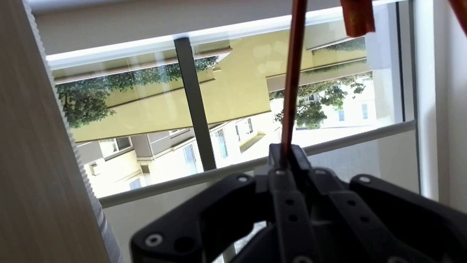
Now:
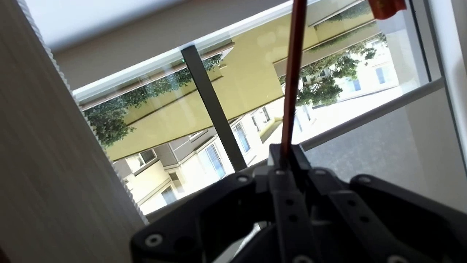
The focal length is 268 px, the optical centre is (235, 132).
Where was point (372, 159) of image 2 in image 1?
hidden
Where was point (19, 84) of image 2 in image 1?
out of view
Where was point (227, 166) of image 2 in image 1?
[200, 170]
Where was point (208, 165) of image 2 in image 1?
[183, 164]
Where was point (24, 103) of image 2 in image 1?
out of view
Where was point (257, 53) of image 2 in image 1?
[250, 63]
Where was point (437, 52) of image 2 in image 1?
[414, 95]
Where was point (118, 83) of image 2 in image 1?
[107, 64]
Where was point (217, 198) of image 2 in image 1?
on the gripper
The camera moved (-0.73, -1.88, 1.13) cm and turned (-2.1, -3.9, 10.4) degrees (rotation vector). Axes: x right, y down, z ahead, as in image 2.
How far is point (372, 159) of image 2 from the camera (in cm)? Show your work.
In image 1: hidden, so can't triangulate
Depth by eye ~ 103.4 cm
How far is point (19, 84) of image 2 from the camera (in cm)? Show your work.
In image 1: out of view, so can't triangulate
Depth by eye ~ 14.7 cm
